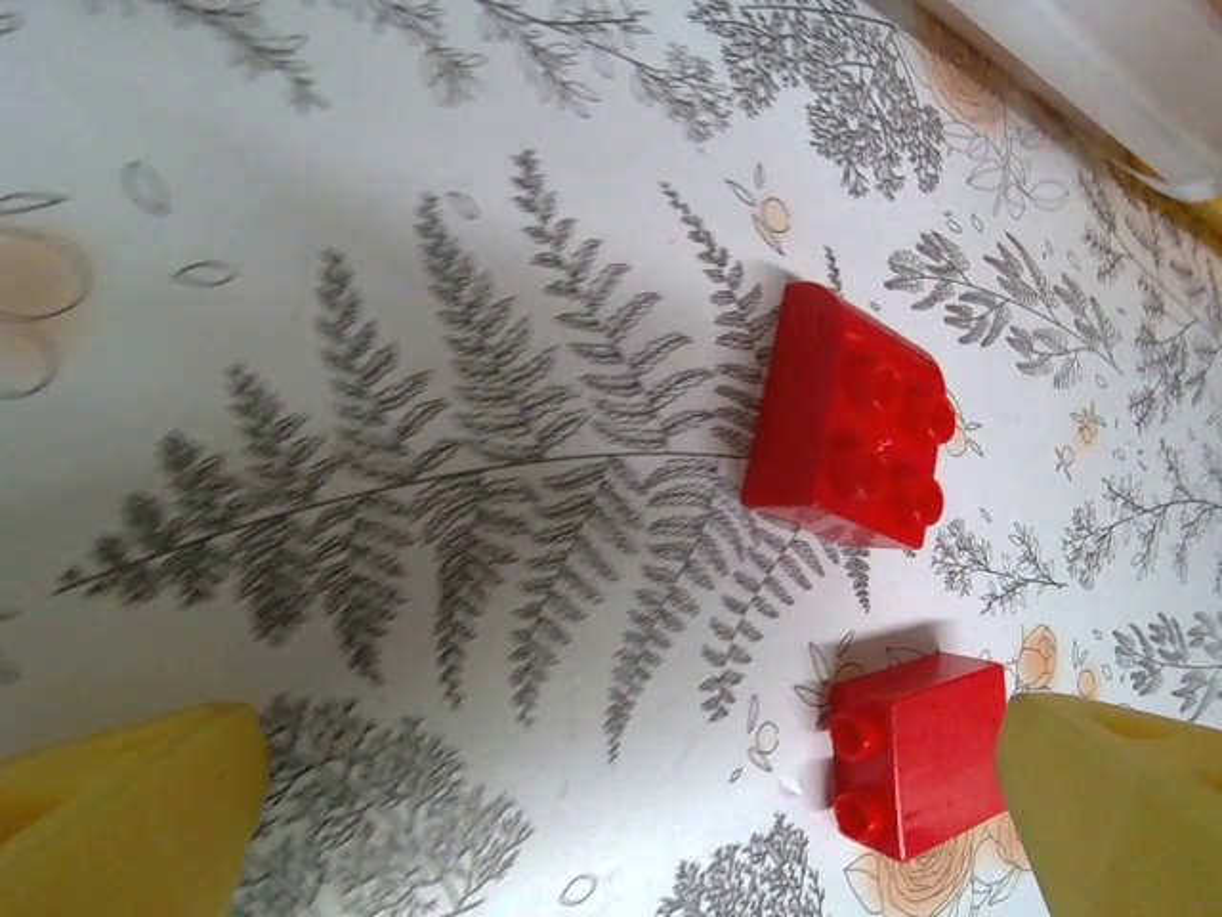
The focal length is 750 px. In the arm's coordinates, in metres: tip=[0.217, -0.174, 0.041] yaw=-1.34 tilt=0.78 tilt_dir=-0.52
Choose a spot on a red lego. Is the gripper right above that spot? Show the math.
Red lego: pixel (854, 425)
Where the gripper would land: (527, 690)
Gap right in the picture ≈ 0.055 m
Gap up in the picture ≈ 0.043 m
Picture right, in the arm's axes = (cos(yaw), sin(yaw)) = (cos(-1.34), sin(-1.34)) = (0.229, -0.973)
Picture up, in the arm's axes = (-sin(yaw), cos(yaw)) = (0.973, 0.229)
Move = gap right · picture right + gap up · picture up = 0.055 · (0.229, -0.973) + 0.043 · (0.973, 0.229) = (0.054, -0.044) m
Goal = tip + move = (0.217, -0.174) + (0.054, -0.044) = (0.271, -0.218) m
Distance to move = √(0.054² + (-0.044)²) = 0.070 m
Lined up (within 0.02 m)? 0.070 ≥ 0.02, so no
